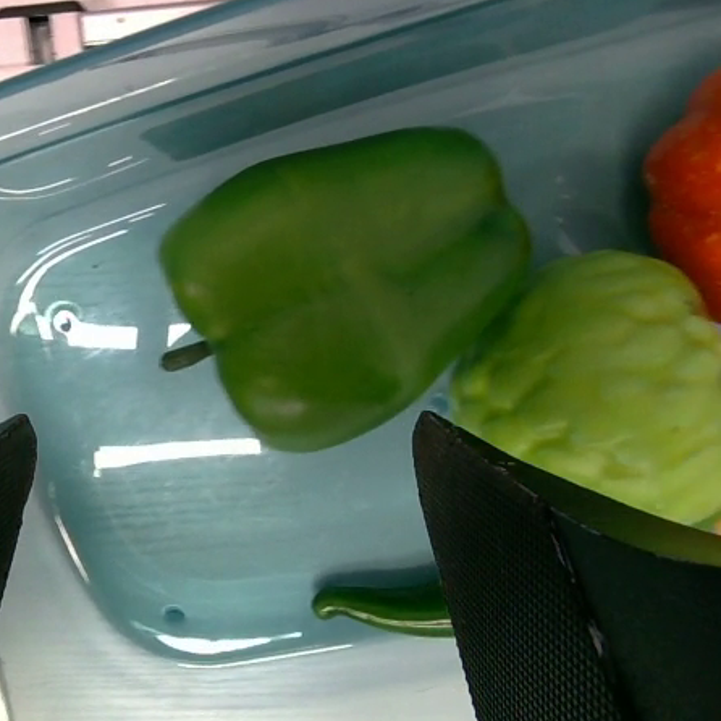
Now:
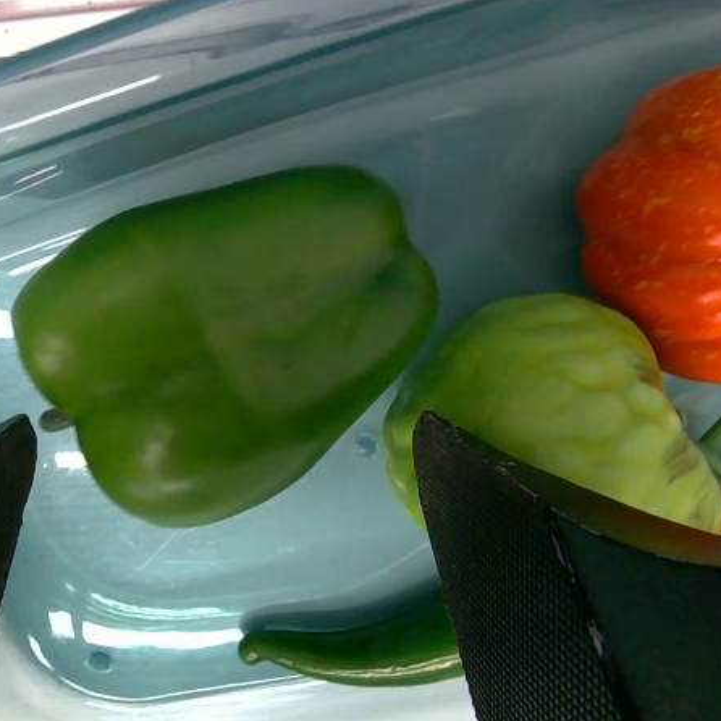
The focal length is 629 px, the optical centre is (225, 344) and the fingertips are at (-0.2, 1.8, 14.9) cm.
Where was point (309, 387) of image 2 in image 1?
[428, 316]
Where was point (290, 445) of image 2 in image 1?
[410, 369]
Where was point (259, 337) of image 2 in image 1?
[387, 269]
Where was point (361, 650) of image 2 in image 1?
[432, 602]
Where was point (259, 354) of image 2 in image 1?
[387, 284]
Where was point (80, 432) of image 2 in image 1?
[220, 356]
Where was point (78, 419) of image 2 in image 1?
[223, 341]
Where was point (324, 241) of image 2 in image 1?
[441, 188]
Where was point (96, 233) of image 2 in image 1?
[244, 175]
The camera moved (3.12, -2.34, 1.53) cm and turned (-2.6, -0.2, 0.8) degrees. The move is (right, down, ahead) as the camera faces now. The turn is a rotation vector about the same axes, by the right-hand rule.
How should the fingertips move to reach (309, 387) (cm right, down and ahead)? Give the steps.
Match in image 1: (428, 316)
Lens distortion: small
Corrected for the turn = (428, 316) rotated by (2.6, 0.2, -0.8) degrees = (430, 284)
Parallax in x = 430 - 309 = 121 px
Pixels from centre = 430 - 225 = 205 px
Depth = (focal length * move right - pixels from centre * move ahead) / parallax = (629 * 3.12 - 205 * 1.53) / 121 = (1962.48 - 313.65) / 121 = 1648.83 / 121 = 13.6 cm
Right of the camera = (x - centre x) * depth / focal length = (309 - 225) * 13.6 / 629 = 1.8 cm
Down from the camera = (y - centre y) * depth / focal length = (387 - 344) * 13.6 / 629 = 0.9 cm
From the fingertips = (right, down, depth) - fingertips = (1.8, 0.9, 13.6) - (-0.2, 1.8, 14.9) = (2.0, -0.9, -1.3) cm
Would the fingertips close on that exact spot? maybe
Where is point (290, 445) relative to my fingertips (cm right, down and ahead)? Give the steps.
Match in image 1: (410, 369)
Lens distortion: small
Corrected for the turn = (410, 369) rotated by (2.6, 0.2, -0.8) degrees = (412, 338)
Parallax in x = 412 - 290 = 122 px
Pixels from centre = 412 - 225 = 187 px
Depth = (focal length * move right - pixels from centre * move ahead) / parallax = (629 * 3.12 - 187 * 1.53) / 122 = (1962.48 - 286.11) / 122 = 1676.37 / 122 = 13.7 cm
Right of the camera = (x - centre x) * depth / focal length = (290 - 225) * 13.7 / 629 = 1.4 cm
Down from the camera = (y - centre y) * depth / focal length = (445 - 344) * 13.7 / 629 = 2.2 cm
From the fingertips = (right, down, depth) - fingertips = (1.4, 2.2, 13.7) - (-0.2, 1.8, 14.9) = (1.6, 0.4, -1.2) cm
Would the fingertips close on that exact spot? yes
